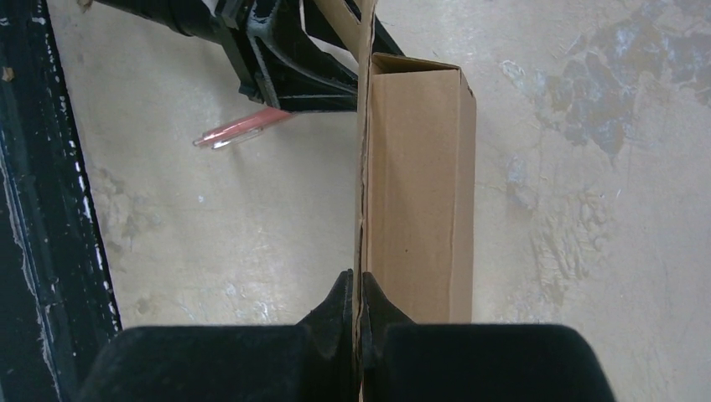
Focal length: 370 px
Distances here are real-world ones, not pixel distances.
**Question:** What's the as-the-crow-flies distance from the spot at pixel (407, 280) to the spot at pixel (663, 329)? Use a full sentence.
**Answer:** The straight-line distance between the spot at pixel (407, 280) and the spot at pixel (663, 329) is 233 mm.

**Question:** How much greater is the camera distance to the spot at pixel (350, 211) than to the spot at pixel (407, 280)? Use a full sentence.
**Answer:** Relative to the camera, the spot at pixel (350, 211) is deeper than the spot at pixel (407, 280) by 88 mm.

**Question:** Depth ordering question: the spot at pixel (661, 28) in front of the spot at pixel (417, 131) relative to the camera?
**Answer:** no

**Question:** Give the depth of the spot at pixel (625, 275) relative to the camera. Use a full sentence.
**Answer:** Looking through the camera, the spot at pixel (625, 275) is about 288 mm away.

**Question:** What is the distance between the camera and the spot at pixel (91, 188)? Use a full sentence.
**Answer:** The range from the camera to the spot at pixel (91, 188) is 317 mm.

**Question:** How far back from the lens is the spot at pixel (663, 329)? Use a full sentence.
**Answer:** As far as I can tell, the spot at pixel (663, 329) is 287 mm from the camera.

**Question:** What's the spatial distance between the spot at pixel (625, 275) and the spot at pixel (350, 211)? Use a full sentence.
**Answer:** The straight-line distance between the spot at pixel (625, 275) and the spot at pixel (350, 211) is 227 mm.

